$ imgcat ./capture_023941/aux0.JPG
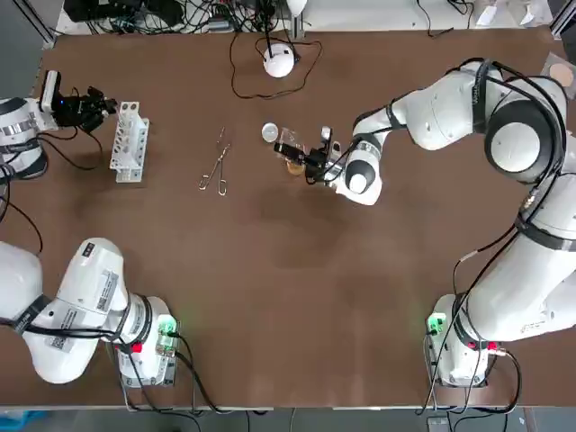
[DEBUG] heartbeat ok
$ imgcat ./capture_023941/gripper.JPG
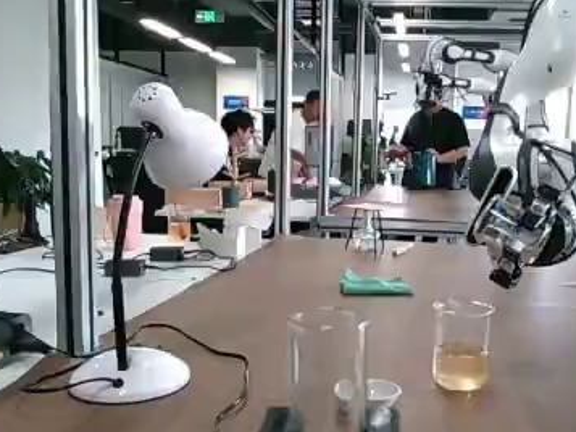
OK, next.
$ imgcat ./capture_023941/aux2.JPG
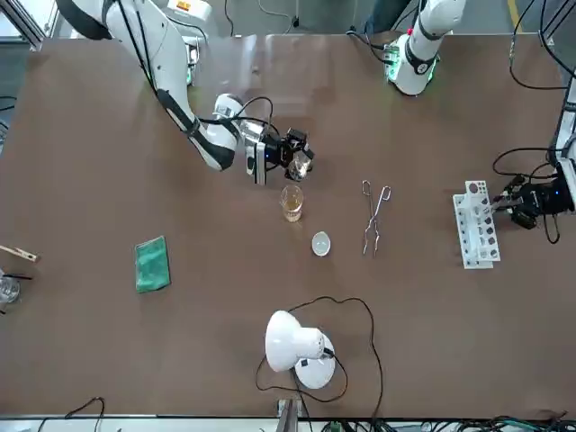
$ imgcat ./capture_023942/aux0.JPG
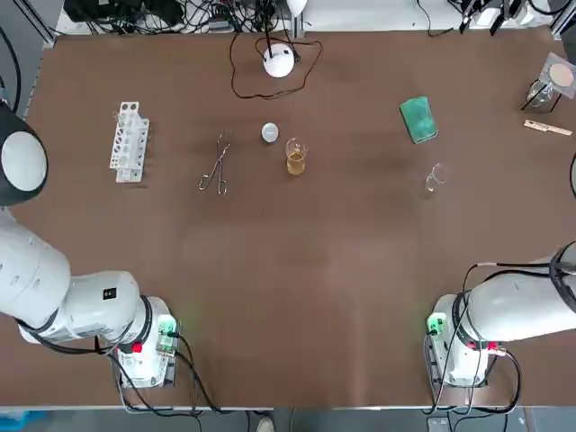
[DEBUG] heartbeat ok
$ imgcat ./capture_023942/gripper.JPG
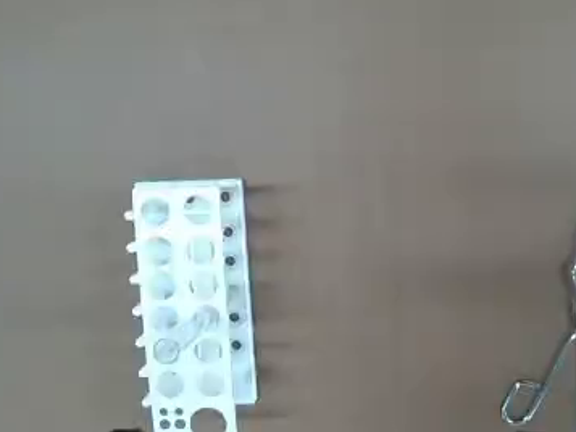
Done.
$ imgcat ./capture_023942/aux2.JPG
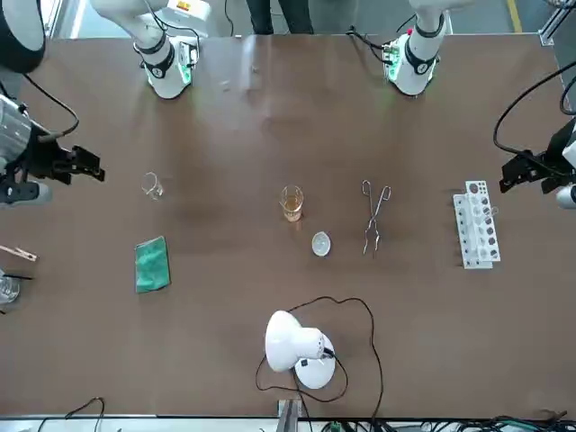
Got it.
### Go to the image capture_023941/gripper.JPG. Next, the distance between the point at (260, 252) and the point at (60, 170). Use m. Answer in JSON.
{"result_m": 0.954}

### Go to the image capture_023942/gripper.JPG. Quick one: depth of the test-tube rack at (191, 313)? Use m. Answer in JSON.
{"result_m": 0.519}

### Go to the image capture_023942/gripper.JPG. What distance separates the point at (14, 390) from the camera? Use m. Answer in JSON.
{"result_m": 0.656}

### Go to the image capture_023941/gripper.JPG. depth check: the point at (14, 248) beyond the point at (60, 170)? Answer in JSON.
{"result": true}

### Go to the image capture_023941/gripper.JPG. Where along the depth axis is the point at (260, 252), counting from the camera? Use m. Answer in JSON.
{"result_m": 1.762}

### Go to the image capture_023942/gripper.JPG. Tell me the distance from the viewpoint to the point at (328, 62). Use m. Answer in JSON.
{"result_m": 0.573}

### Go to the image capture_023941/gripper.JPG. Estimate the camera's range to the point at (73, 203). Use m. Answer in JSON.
{"result_m": 0.852}

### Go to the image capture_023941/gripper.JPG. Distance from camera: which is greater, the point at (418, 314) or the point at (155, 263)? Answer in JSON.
{"result": "point at (155, 263)"}

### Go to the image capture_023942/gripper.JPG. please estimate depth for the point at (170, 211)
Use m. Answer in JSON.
{"result_m": 0.512}

